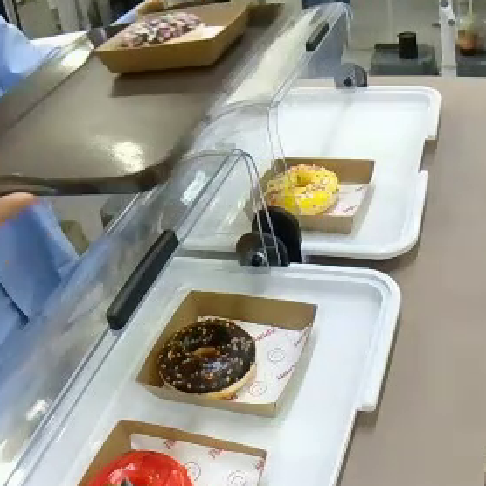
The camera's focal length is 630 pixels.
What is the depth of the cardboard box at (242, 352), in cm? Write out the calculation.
Real size: about 14.5 cm
Endpoints: (158, 338), (301, 363)
Size in pixels = sqrt((301 - 158)^2 + (363 - 338)^2) = 145 px
Depth = focal length * real size / size in pixels = 630 * 14.5 / 145 = 63.0 cm
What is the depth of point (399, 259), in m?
0.699
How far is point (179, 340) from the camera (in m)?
0.610
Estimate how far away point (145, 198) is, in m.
0.549
